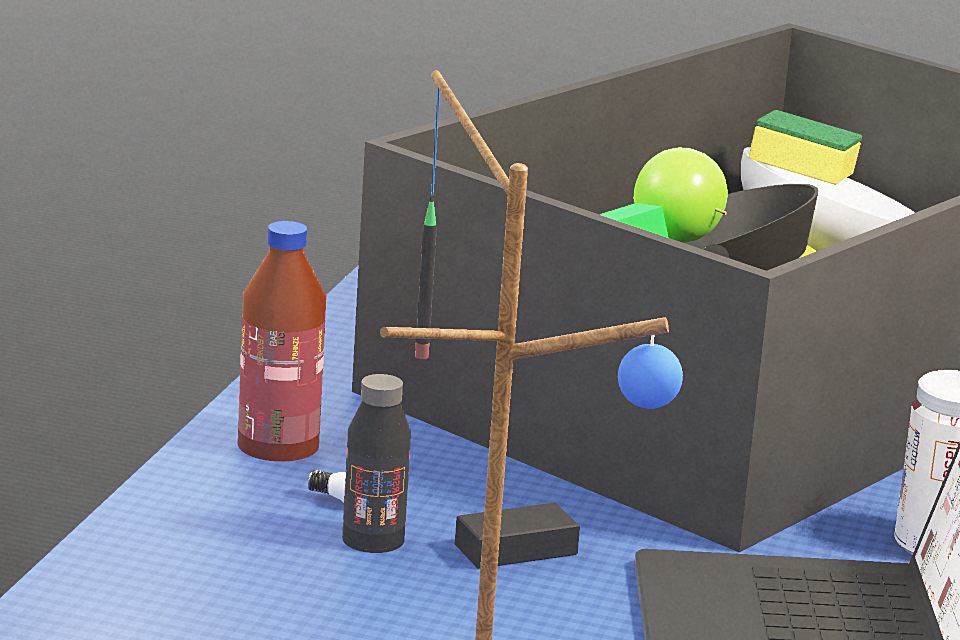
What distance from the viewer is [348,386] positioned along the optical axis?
2.301 meters

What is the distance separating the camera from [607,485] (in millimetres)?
2126

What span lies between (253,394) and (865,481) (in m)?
0.490

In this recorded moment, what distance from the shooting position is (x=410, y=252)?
2.206 metres

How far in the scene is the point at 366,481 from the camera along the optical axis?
1.993 metres

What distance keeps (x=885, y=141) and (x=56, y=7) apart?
356.7 centimetres

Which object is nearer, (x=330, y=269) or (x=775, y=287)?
(x=775, y=287)

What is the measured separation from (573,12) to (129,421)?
8.163 ft

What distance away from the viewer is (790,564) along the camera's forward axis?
2.014 m

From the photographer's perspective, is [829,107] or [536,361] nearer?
[536,361]

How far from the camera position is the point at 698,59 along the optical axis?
2520mm

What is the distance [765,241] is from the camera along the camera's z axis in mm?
2229

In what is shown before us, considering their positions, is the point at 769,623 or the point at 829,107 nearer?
the point at 769,623

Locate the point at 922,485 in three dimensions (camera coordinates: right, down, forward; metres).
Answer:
(0.330, 0.123, 2.041)

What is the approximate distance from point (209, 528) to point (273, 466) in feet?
0.403

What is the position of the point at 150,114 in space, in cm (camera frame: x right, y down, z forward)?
(-62.8, -39.2, 521.8)

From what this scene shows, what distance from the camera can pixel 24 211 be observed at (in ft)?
15.310

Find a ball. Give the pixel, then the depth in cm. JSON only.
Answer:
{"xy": [650, 376], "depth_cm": 166.2}
